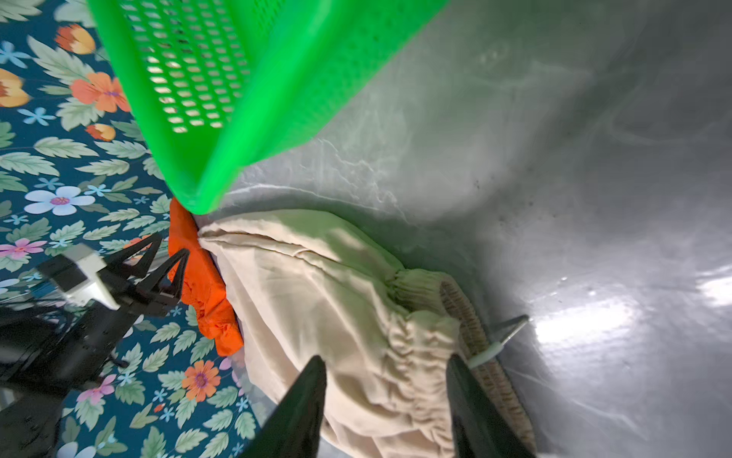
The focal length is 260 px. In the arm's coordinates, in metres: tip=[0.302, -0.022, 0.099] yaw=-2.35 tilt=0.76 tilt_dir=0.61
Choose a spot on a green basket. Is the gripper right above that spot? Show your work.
Green basket: at (237, 75)
Where the gripper would land: (476, 273)
Gap right in the image ≈ -0.199 m
Gap up in the image ≈ 0.115 m
Image right, in the arm's axes = (cos(yaw), sin(yaw)) = (cos(-2.35), sin(-2.35)) = (-0.703, -0.711)
Image up, in the arm's axes = (-sin(yaw), cos(yaw)) = (0.711, -0.703)
Move = gap right * image right + gap up * image up = -0.199 * (-0.703, -0.711) + 0.115 * (0.711, -0.703) = (0.222, 0.061) m
Target = tip + move = (0.302, -0.022) + (0.222, 0.061) = (0.524, 0.039) m
Length of the move = sqrt(0.222^2 + 0.061^2) = 0.230 m
Lined up (within 0.02 m)? 0.230 >= 0.02, so no
